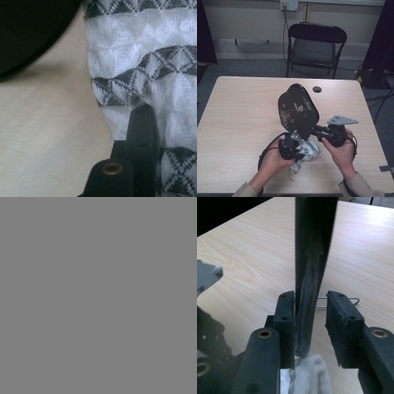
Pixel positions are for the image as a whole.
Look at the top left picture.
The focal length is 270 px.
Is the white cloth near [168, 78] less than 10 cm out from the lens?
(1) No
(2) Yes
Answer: 2
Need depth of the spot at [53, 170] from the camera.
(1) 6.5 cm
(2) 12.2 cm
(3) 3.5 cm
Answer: 2
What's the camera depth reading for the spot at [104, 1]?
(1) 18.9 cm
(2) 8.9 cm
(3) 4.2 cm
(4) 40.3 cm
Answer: 2
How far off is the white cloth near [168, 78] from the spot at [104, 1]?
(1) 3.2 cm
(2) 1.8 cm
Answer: 1
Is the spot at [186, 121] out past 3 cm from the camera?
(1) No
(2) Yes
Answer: 2
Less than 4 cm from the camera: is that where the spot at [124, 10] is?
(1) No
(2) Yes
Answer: 1
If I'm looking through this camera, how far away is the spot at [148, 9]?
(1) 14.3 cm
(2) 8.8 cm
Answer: 2
